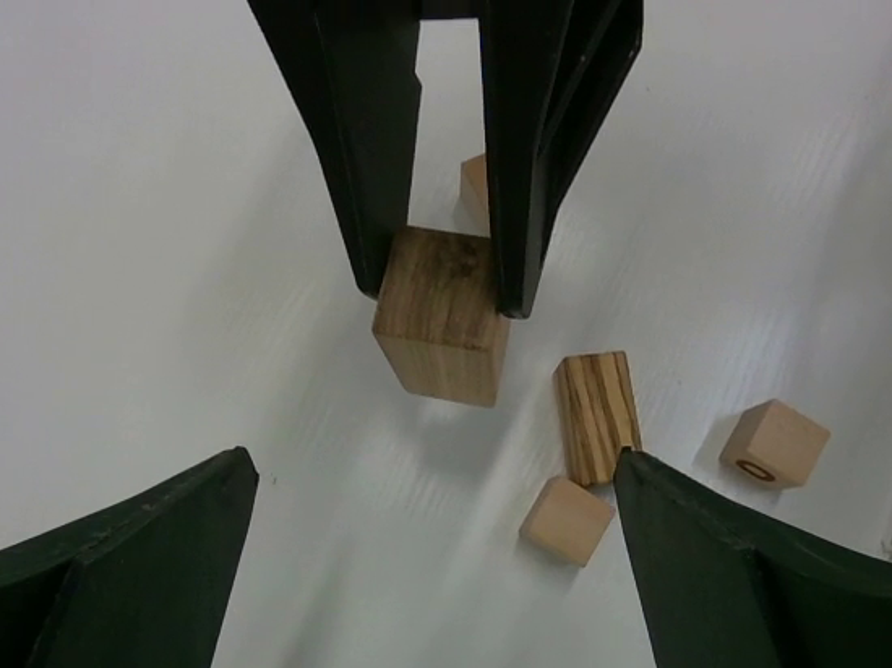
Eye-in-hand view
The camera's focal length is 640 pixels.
If you slide a sheet of paper down over the printed photo from its top edge, which of the wood block located at x=441, y=331 or the wood cube located at x=568, y=519 gets hidden first? Answer: the wood block
Suppose we store range-from-camera for the wood cube located at x=568, y=519 and the wood block located at x=441, y=331. Which gets the maximum of the two ranges, the wood cube located at x=568, y=519 or the wood block located at x=441, y=331? Answer: the wood cube
